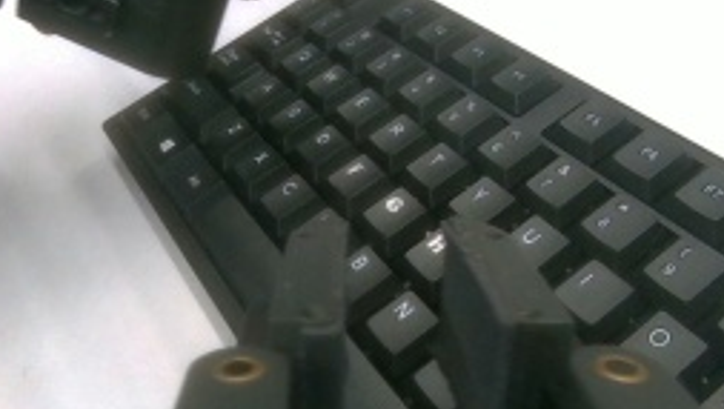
### Depth of the point at [479, 21] minus depth of the point at [424, 378] in cm?
11.6 centimeters

### the camera and the point at [150, 290] more than 50 centimeters apart?
no

### Report the depth difference of the point at [150, 44] with respect to the point at [562, 356]. Give it in cm.
5.0 centimeters

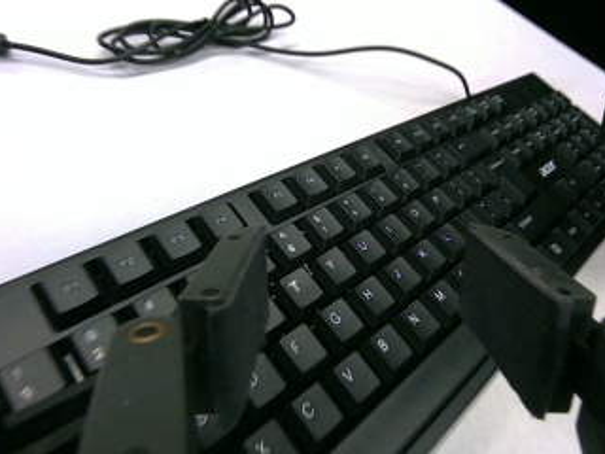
### Depth of the point at [237, 72] minus depth of the point at [216, 260] in cm?
18.5 centimeters

### the camera and the point at [447, 29] more than 90 centimeters apart?
no

### Report the depth difference of the point at [125, 284] with respect to the point at [517, 248]. Give it in cm.
5.9 centimeters

